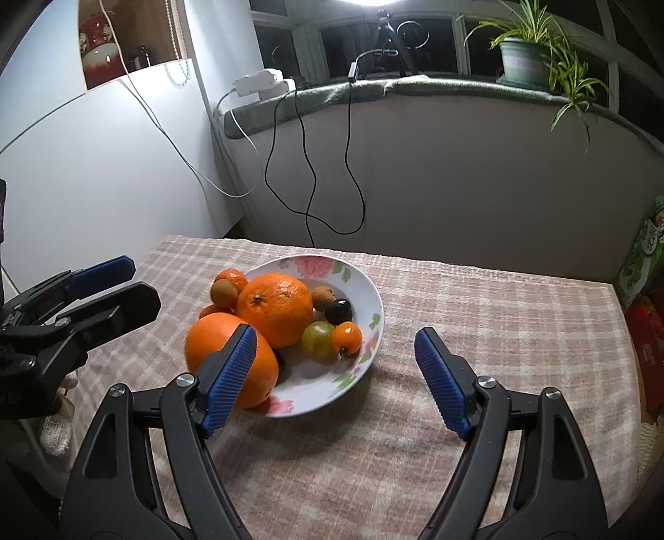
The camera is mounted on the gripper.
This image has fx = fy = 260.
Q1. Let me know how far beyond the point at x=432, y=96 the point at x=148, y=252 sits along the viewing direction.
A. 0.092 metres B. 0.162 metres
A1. A

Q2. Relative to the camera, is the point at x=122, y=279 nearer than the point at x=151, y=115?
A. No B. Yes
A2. B

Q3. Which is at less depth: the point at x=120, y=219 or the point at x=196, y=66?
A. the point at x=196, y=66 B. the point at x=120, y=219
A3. B

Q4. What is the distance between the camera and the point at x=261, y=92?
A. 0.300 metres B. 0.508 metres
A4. B

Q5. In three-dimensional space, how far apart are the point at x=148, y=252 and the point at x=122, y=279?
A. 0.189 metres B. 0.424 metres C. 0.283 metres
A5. B

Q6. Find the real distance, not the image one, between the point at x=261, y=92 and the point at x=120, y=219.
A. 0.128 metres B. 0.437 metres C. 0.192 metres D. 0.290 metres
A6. B

